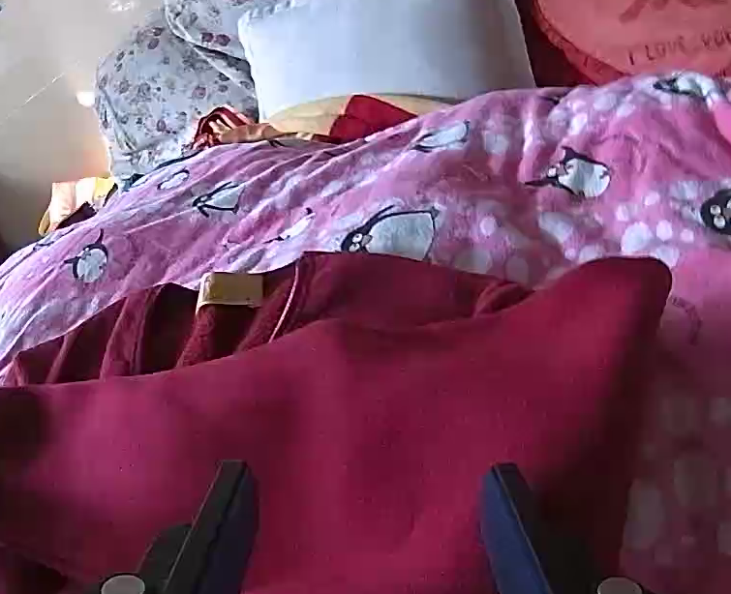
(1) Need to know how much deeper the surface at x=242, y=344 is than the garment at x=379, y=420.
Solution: 0.096 meters.
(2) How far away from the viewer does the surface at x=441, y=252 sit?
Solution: 0.287 meters.
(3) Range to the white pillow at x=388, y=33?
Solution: 0.677 meters.
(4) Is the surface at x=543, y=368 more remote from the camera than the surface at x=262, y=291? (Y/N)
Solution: N.
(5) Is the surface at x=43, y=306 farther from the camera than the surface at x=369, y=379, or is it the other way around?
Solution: The surface at x=43, y=306.
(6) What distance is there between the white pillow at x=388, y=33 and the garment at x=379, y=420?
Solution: 0.613 meters.
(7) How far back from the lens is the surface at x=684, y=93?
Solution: 0.328 meters.
